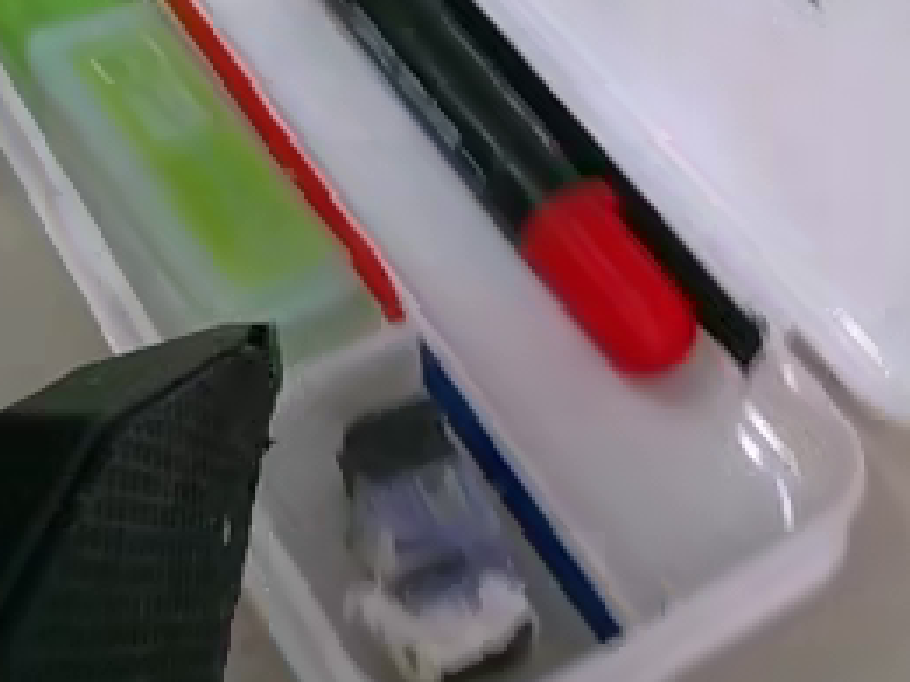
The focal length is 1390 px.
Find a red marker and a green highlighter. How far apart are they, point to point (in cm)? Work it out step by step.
Red marker: pixel (558, 215), depth ≈ 23.0 cm
Green highlighter: pixel (215, 236), depth ≈ 21.5 cm
Offset across the image ≈ 5.3 cm
Depth offset = 23.0 − 21.5 = 1.5 cm
Straight-line distance = √(offset across the image² + depth offset²) = √(5.3² + 1.5²) = 5.5 cm
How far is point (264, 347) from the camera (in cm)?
10.1
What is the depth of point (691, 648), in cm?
19.6
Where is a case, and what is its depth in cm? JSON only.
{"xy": [908, 33], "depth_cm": 20.8}
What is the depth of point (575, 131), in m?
0.243
